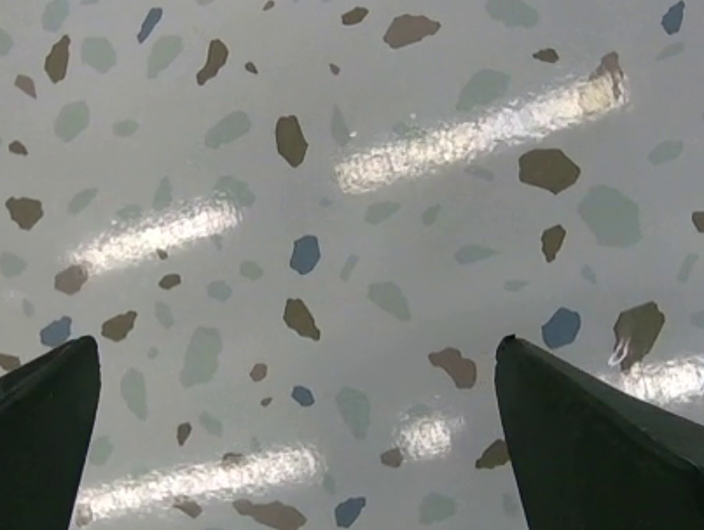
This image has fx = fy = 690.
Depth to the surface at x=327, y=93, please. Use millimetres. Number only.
270

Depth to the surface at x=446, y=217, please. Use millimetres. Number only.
263

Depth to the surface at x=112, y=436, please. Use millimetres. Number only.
294

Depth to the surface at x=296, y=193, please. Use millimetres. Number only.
274

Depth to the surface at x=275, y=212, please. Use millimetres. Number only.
276

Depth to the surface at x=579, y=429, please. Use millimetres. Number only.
108

